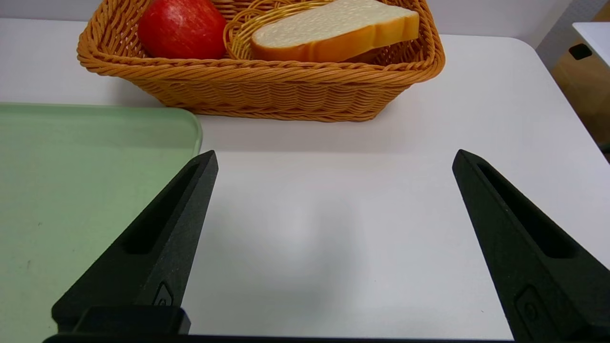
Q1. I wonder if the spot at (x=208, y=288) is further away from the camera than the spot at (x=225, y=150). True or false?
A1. false

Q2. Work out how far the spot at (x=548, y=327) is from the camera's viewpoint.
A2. 7.1 centimeters

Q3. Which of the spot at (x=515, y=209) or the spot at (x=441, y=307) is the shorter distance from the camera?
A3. the spot at (x=515, y=209)

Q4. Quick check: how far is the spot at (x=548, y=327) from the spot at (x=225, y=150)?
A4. 27.7 centimeters

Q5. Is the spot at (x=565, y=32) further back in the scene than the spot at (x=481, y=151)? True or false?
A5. true

